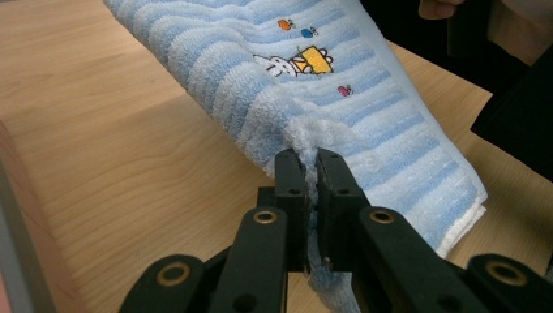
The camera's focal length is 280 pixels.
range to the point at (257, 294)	0.047 metres
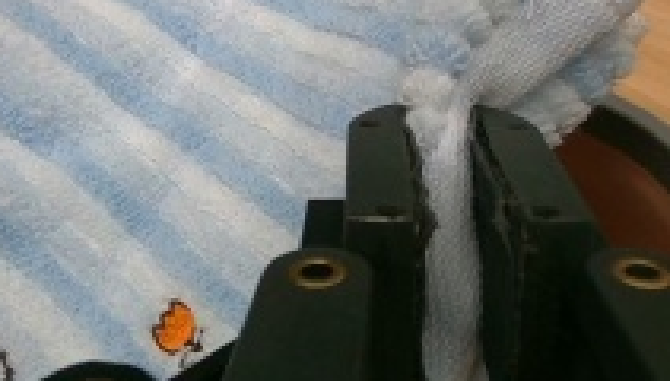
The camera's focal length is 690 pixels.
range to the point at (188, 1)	0.153 metres
